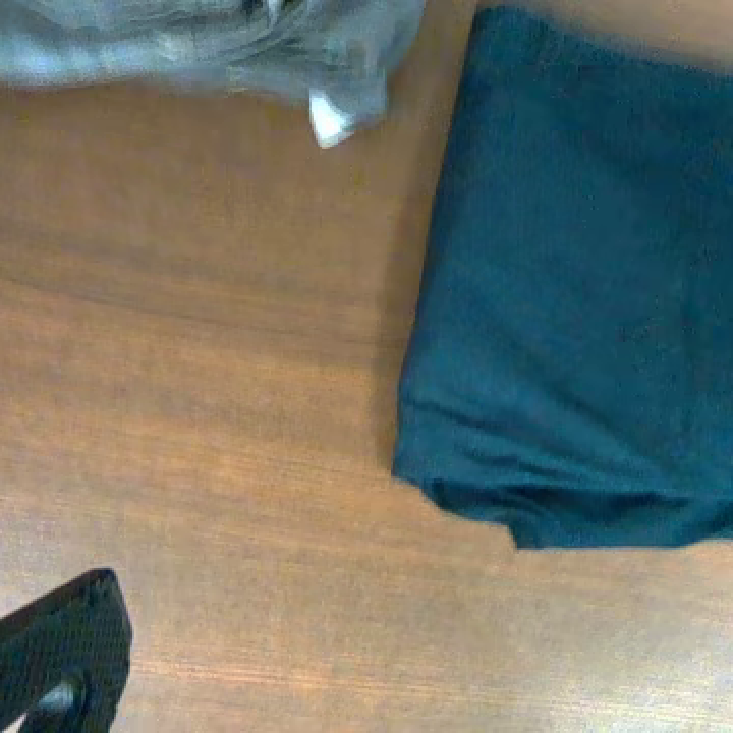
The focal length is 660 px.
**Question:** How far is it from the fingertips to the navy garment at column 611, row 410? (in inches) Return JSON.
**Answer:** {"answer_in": 11.1}

